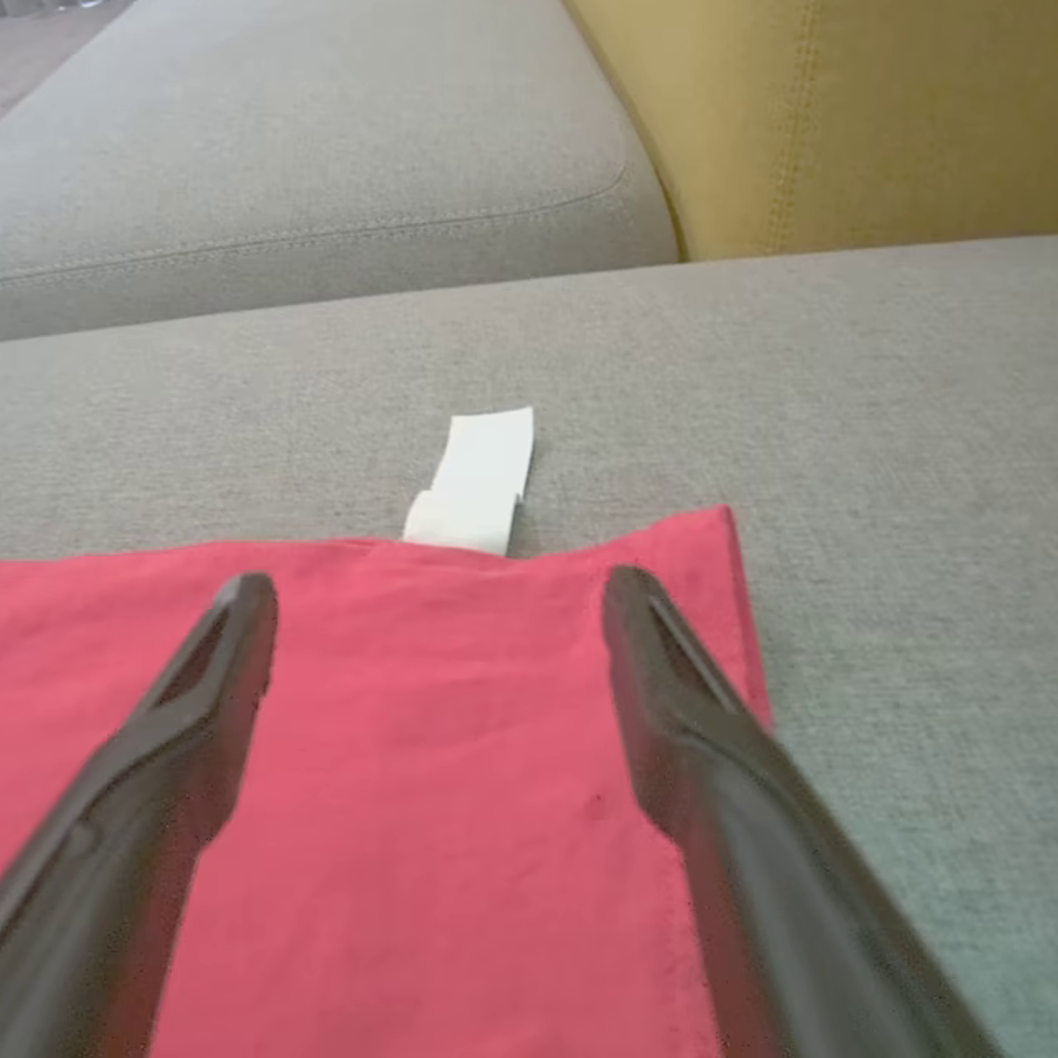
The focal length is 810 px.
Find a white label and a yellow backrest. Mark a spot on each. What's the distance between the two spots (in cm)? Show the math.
White label: pixel (477, 479), depth ≈ 22.4 cm
Yellow backrest: pixel (936, 33), depth ≈ 35.7 cm
Difference in the image plane ≈ 30.1 cm
Depth difference = 35.7 − 22.4 = 13.3 cm
Straight-line distance = √(difference in the image plane² + depth difference²) = √(30.1² + 13.3²) = 32.9 cm
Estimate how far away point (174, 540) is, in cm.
22.2
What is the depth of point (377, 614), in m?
0.189
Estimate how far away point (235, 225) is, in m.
0.497
